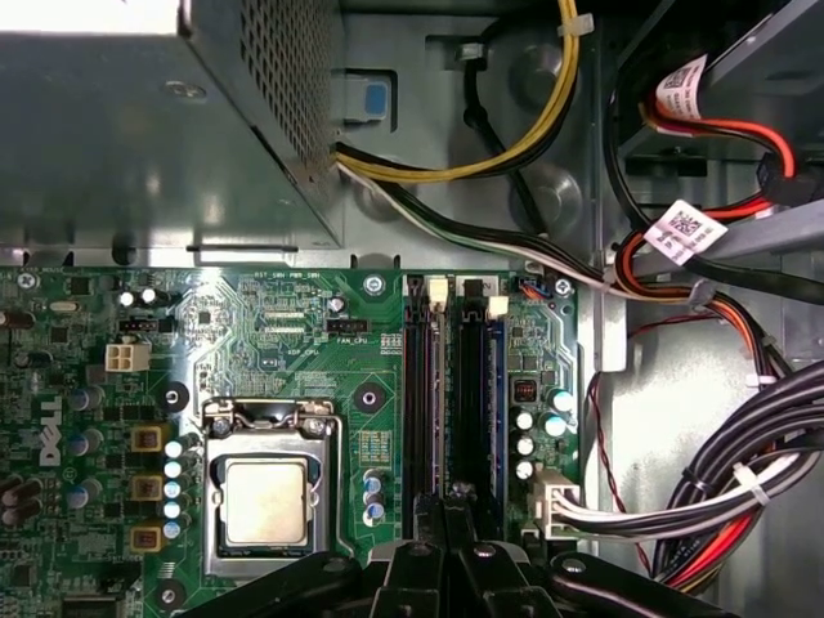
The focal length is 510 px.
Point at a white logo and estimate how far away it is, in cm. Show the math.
Location: (49, 437)
Edge pixels: (50, 402), (50, 466)
Span in the image = 466 − 402 = 64 px
Actual span ≈ 2.4 cm
Distance from the camera = focal length × actual span ÷ span in the image = 510 × 2.4 ÷ 64 = 19.1 cm
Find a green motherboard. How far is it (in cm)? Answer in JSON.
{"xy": [201, 419], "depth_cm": 19.3}
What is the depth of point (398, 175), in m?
0.174
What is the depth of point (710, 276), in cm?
13.6
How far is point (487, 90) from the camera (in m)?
0.211
